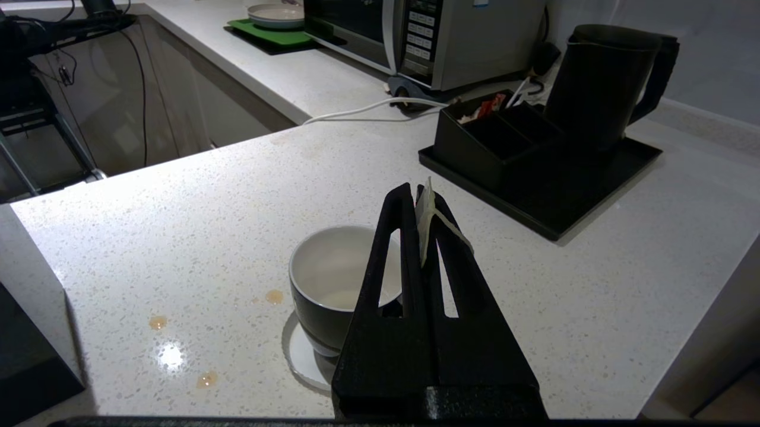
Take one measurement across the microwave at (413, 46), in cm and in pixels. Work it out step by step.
True size: about 49.8 cm
Endpoints: (325, 46), (536, 46)
Size in pixels = 536 - 325 = 211 px
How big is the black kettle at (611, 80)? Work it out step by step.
True size: about 17.9 cm
Endpoints: (588, 148), (629, 28)
Size in pixels = sqrt((629 - 588)^2 + (148 - 28)^2) = 127 px
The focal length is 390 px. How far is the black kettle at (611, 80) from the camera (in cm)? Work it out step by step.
Depth = focal length * true size / size in pixels = 390 * 17.9 / 127 = 55.0 cm
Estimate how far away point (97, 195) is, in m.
0.489
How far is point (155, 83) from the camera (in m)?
1.530
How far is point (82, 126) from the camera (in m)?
1.440
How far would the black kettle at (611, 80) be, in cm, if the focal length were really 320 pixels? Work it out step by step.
Depth = focal length * true size / size in pixels = 320 * 17.9 / 127 = 45.1 cm
